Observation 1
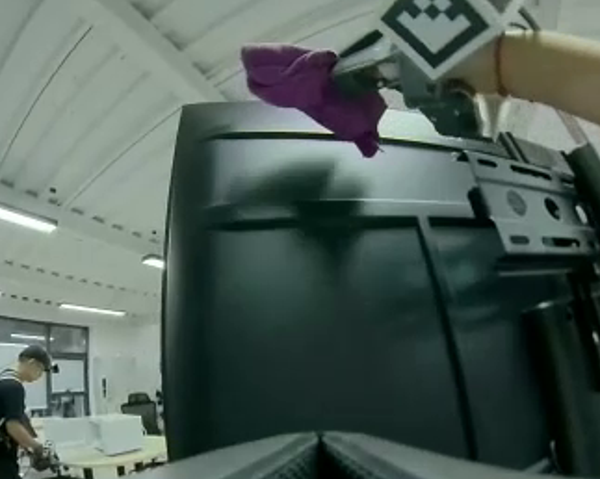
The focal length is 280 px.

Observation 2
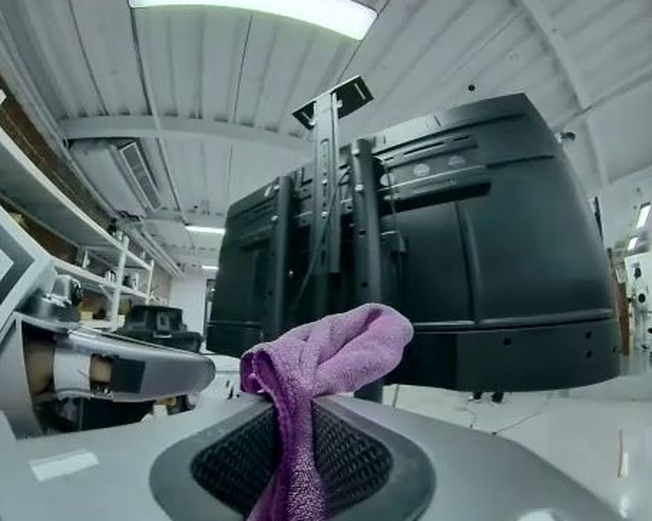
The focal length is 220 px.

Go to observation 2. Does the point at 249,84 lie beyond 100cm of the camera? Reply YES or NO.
YES
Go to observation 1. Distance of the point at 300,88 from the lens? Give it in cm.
29.0cm
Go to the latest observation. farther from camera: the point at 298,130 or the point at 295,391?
The point at 298,130
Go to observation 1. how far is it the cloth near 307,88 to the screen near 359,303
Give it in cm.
23.0cm
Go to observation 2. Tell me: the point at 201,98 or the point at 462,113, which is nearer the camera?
The point at 462,113
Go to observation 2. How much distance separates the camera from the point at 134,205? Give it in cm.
221.4cm
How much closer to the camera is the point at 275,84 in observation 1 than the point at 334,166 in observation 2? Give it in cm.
22.3cm
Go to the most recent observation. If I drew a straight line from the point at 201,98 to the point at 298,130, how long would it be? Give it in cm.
94.3cm
